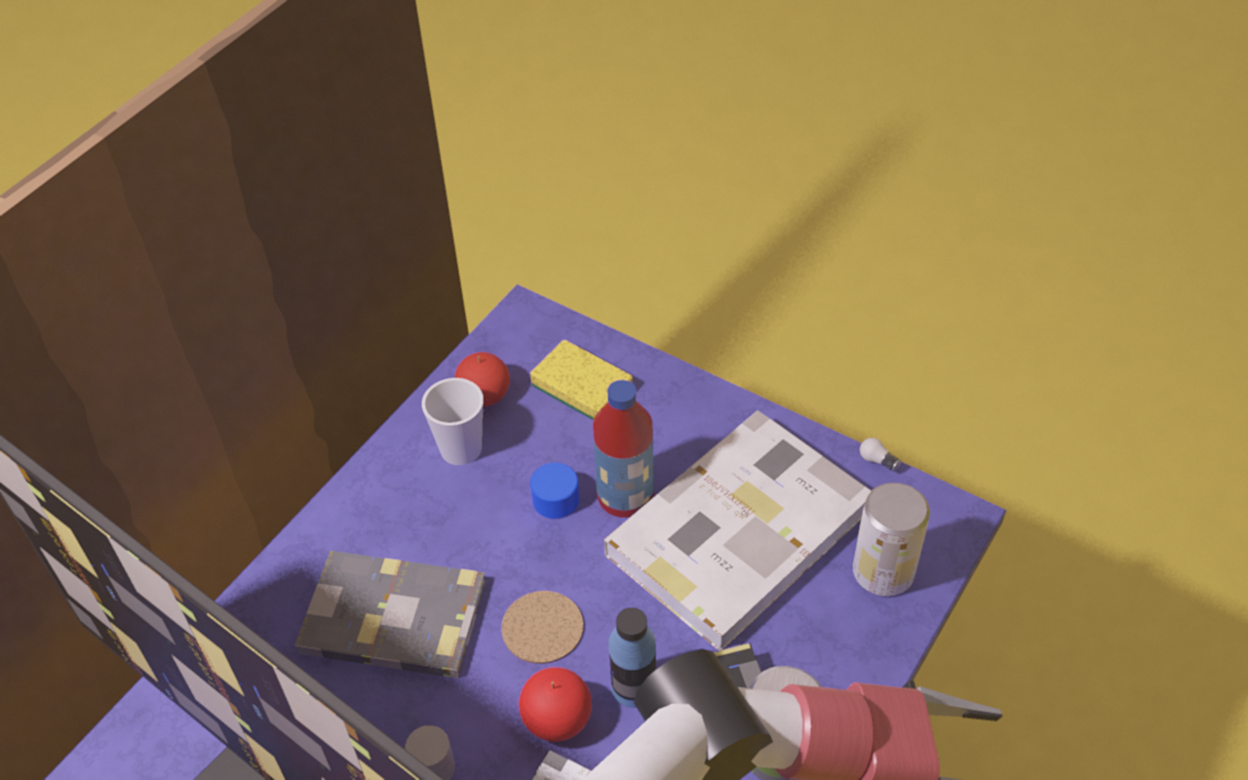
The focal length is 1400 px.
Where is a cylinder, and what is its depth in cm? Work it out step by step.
Position in the image: (432, 750)
Edge pixels: (413, 731), (455, 764)
Size in the image = sqrt((455 - 413)^2 + (764 - 731)^2) = 53 px
Actual size ≈ 5.1 cm
Distance = focal length * actual size / size in the image = 1400 * 5.1 / 53 = 134.7 cm
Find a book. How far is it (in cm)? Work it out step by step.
Position in the image: (392, 613)
Edge pixels: (311, 600), (473, 625)
Size in the image = sqrt((473 - 311)^2 + (625 - 600)^2) = 164 px
Actual size ≈ 17.7 cm
Distance = focal length * actual size / size in the image = 1400 * 17.7 / 164 = 151.1 cm
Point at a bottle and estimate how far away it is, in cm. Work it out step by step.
Position in the image: (623, 451)
Edge pixels: (594, 448), (652, 448)
Size in the image = 652 - 594 = 58 px
Actual size ≈ 6.2 cm
Distance = focal length * actual size / size in the image = 1400 * 6.2 / 58 = 149.7 cm
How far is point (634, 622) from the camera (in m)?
1.325
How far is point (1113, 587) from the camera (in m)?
2.187
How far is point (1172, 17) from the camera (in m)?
3.137
